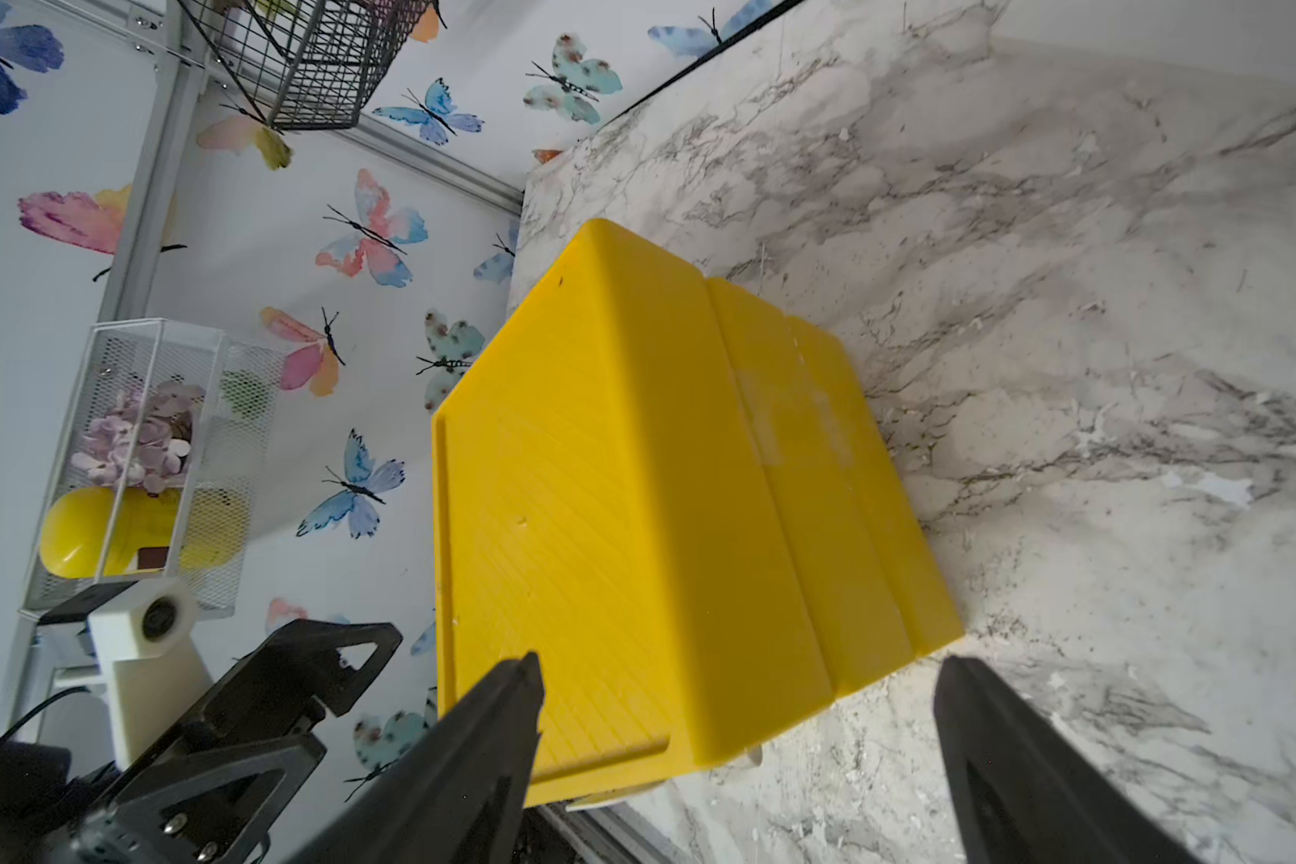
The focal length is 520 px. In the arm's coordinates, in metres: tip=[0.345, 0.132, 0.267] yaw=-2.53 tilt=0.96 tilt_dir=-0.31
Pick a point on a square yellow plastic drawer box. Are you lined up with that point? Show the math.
Square yellow plastic drawer box: at (681, 538)
Spot straight below the gripper: (1036, 595)
Error right in the image ≈ -0.063 m
Error up in the image ≈ 0.026 m
Image right, in the arm's axes = (cos(yaw), sin(yaw)) = (cos(-2.53), sin(-2.53)) = (-0.819, -0.574)
Image up, in the arm's axes = (-sin(yaw), cos(yaw)) = (0.574, -0.819)
Move = error right × image right + error up × image up = -0.063 × (-0.819, -0.574) + 0.026 × (0.574, -0.819) = (0.067, 0.015) m
Goal = tip + move = (0.345, 0.132) + (0.067, 0.015) = (0.412, 0.147) m
Length of the move = √(0.067² + 0.015²) = 0.069 m
Lined up (within 0.02 m)? 0.069 ≥ 0.02, so no
